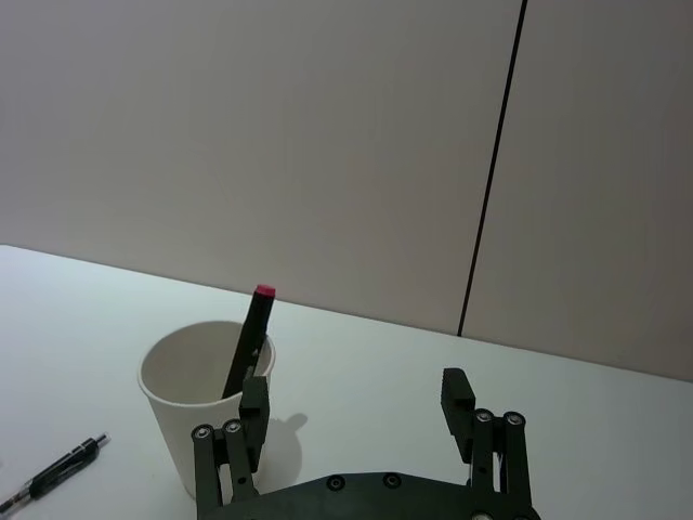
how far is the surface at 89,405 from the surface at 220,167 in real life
roughly 10.9 in
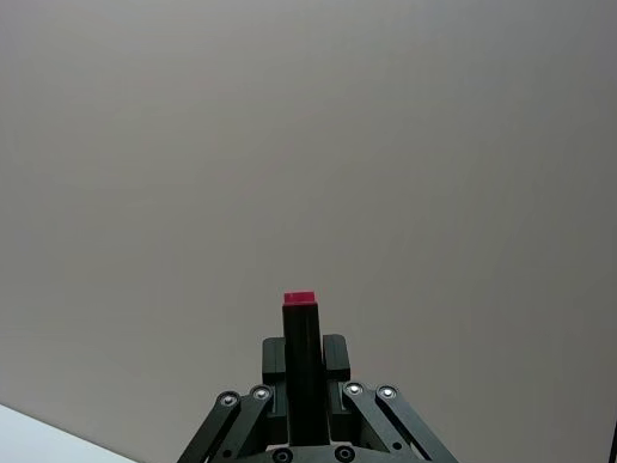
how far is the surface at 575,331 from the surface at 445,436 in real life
roughly 5.3 in
